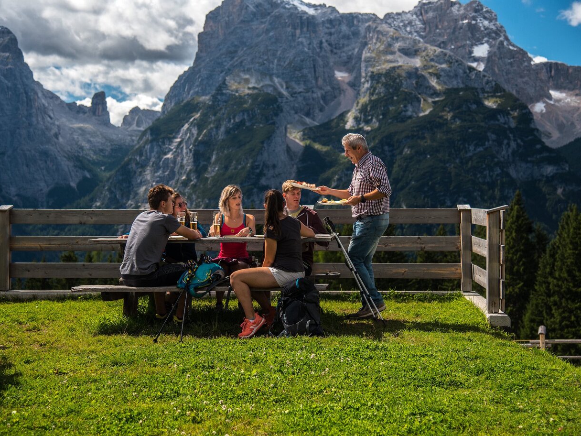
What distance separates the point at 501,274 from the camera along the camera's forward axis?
8.42 meters

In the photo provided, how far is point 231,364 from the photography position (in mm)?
5952

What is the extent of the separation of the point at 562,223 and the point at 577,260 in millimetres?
13157

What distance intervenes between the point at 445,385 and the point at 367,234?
3.38m

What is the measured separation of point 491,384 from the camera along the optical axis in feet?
17.9

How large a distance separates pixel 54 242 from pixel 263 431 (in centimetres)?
797

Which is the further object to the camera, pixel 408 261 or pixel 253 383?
pixel 408 261

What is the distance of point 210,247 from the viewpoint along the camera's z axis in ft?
30.6

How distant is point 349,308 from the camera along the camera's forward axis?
985cm

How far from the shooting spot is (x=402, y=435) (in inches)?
170

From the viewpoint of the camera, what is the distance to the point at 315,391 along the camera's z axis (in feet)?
16.9

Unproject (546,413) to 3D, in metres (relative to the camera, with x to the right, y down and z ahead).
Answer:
(2.40, 1.83, 4.76)

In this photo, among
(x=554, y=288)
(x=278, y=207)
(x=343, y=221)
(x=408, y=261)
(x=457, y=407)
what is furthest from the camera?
(x=408, y=261)

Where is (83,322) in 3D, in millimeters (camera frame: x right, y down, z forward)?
(-3435, 1736, 8415)

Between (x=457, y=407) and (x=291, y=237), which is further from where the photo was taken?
(x=291, y=237)

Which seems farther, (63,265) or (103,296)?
(63,265)

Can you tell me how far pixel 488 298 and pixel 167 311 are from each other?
5.49 meters

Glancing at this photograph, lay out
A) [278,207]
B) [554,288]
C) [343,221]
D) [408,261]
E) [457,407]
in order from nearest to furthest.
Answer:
[457,407] → [278,207] → [343,221] → [554,288] → [408,261]

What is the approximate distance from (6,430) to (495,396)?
4.53 meters

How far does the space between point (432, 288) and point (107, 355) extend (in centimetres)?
3370

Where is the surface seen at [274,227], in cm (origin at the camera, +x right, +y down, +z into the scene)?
(-23, 14, 738)

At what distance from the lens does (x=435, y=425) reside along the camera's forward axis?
447cm

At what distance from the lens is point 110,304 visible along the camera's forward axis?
398 inches
